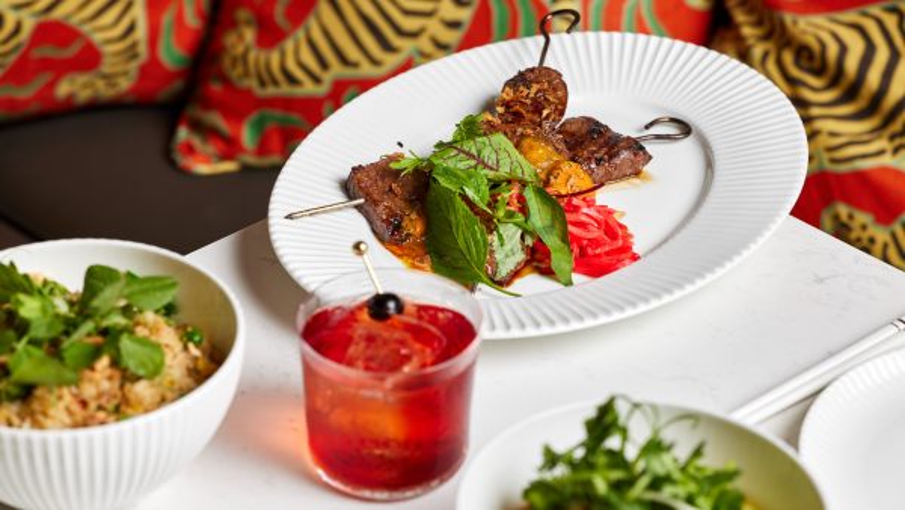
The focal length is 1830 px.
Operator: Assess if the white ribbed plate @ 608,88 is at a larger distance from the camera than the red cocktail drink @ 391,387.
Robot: Yes
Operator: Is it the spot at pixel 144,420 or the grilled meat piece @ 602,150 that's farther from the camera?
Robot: The grilled meat piece @ 602,150 is further away.
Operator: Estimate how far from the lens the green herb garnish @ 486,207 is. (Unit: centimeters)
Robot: 89.3 cm from the camera.
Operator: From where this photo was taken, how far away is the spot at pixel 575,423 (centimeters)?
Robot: 71.5 cm or so.
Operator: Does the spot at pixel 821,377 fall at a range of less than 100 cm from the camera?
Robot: Yes
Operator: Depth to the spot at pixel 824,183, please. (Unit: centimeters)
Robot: Approximately 117.9 cm.
